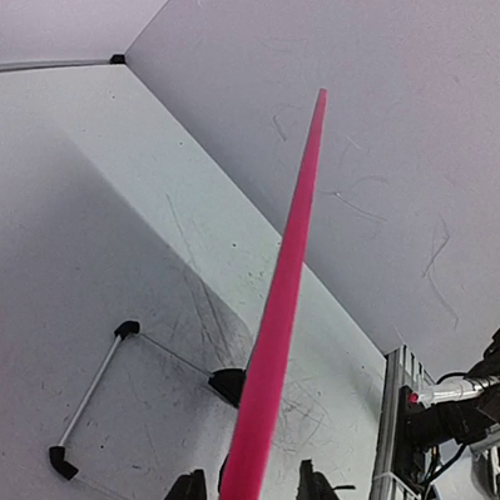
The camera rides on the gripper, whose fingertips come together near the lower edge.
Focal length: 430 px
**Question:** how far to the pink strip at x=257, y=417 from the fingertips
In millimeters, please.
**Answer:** 34

